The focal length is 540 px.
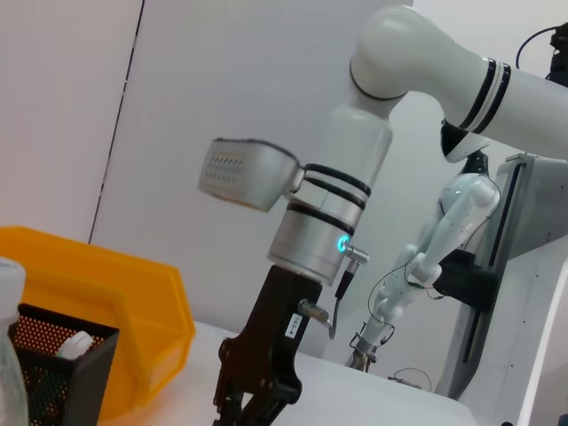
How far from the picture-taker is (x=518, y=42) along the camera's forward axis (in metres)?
2.250

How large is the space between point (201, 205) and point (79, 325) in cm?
48.1

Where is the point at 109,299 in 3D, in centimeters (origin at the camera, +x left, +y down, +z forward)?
(13.2, 6.6, 42.8)

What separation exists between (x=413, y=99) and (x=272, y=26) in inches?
63.28

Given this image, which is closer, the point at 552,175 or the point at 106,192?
the point at 106,192

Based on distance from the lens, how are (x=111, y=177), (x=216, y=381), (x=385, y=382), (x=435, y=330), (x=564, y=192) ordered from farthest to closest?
1. (x=435, y=330)
2. (x=564, y=192)
3. (x=111, y=177)
4. (x=385, y=382)
5. (x=216, y=381)

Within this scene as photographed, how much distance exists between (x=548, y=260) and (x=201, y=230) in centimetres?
140.4

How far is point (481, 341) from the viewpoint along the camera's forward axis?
6.256 feet

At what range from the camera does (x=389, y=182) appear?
2331 millimetres

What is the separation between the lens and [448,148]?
200.6cm

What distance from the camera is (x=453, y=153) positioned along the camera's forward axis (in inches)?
78.67

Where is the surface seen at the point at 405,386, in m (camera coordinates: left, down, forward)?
(-0.174, 0.235, 0.746)

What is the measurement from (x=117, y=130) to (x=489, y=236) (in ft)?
5.014

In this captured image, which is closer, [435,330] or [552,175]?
[552,175]

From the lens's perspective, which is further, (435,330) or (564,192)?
(435,330)

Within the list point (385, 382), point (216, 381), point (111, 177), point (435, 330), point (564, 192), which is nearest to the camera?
point (216, 381)

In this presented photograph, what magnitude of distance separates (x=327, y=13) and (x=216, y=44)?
172mm

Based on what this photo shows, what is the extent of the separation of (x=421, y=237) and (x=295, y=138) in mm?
1420

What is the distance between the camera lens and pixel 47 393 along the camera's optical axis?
0.303m

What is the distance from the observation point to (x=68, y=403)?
31.0cm

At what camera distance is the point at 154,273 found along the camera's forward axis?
558mm

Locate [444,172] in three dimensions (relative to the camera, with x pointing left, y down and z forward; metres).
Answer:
(-0.707, -0.183, 2.311)

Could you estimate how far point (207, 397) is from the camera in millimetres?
559
